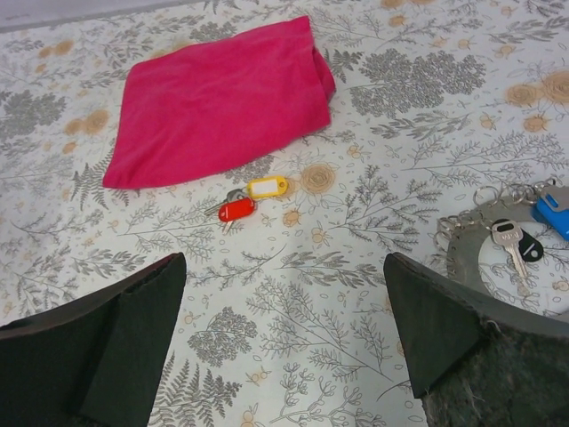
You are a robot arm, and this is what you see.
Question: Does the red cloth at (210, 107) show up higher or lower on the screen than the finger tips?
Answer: In the camera image, the red cloth at (210, 107) appears higher than the finger tips.

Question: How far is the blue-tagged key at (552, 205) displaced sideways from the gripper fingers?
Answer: I'd say 24.0 centimetres to the right.

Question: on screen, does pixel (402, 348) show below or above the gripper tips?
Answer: Pixel (402, 348) appears below the gripper tips in the picture.

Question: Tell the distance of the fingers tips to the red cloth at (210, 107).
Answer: roughly 36.0 centimetres

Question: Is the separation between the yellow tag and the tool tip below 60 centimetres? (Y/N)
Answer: Y

